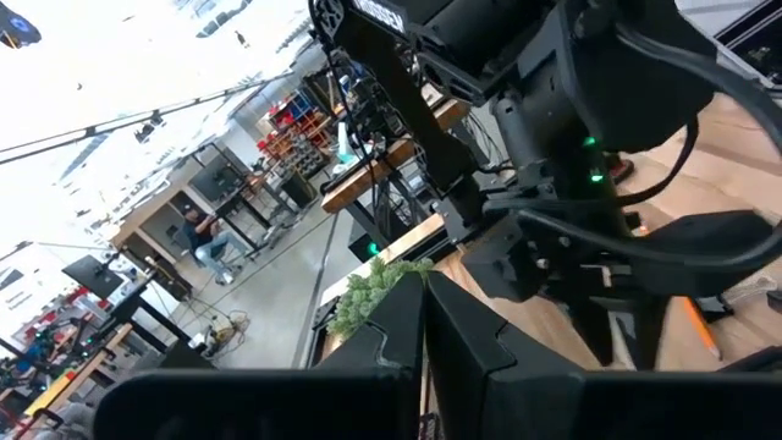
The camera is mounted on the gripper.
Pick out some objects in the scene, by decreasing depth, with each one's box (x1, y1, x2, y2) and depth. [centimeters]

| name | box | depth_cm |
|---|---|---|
| black standing desk | [215, 182, 271, 259] | 550.7 |
| black computer monitor | [62, 255, 122, 299] | 369.5 |
| black standing desk | [94, 271, 191, 352] | 368.5 |
| wooden workbench | [18, 324, 132, 440] | 273.9 |
| wooden workbench | [321, 99, 470, 213] | 166.6 |
| green succulent plant | [327, 257, 434, 339] | 45.7 |

